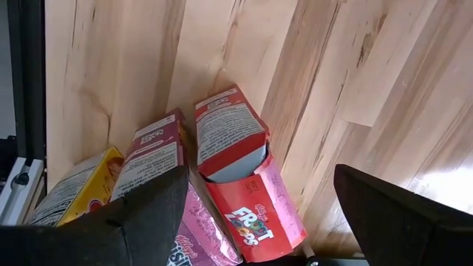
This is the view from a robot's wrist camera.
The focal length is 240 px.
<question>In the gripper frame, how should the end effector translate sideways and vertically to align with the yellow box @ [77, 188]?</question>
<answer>12.7 centimeters to the left, 4.1 centimeters down</answer>
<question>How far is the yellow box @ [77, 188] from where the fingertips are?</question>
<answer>14.2 centimeters</answer>
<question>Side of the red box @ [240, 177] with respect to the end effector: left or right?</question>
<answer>Left</answer>
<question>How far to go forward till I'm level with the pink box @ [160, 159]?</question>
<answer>2.7 centimeters</answer>
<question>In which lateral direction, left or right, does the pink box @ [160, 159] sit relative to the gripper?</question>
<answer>Left</answer>
